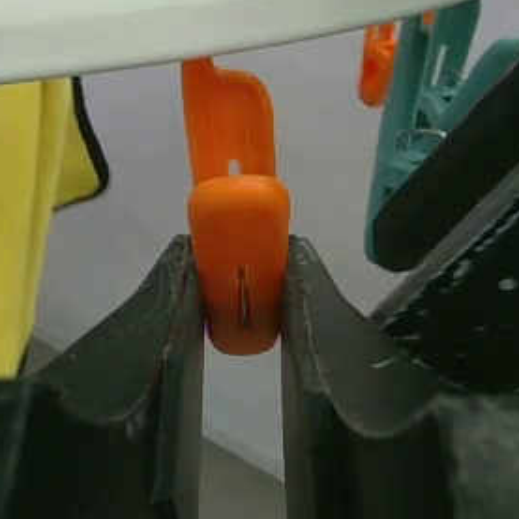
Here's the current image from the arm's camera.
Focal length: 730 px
Work out how long the orange clip @ (238, 207) is. Measure in metres. Roughly is fine.
=> 0.05 metres.
I'm wondering whether the orange clip @ (238, 207) is less wide than 0.033 metres.
=> Yes.
Estimate the distance between the camera and the orange clip @ (238, 207). Measure in metres. Roughly is fine.
=> 0.12 metres.
